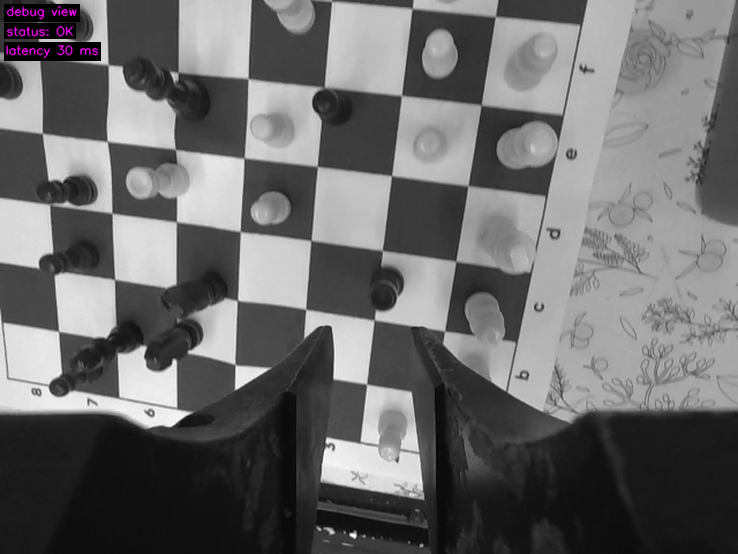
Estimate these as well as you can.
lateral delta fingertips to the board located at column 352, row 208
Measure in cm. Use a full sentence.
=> The off-center distance of the board located at column 352, row 208 from the gripper centerline is 0.9 centimeters left.
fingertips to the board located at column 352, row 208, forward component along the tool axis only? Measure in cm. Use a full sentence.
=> In the pointing direction, the distance still to close between the jaws and the board located at column 352, row 208 is 9.2 centimeters.
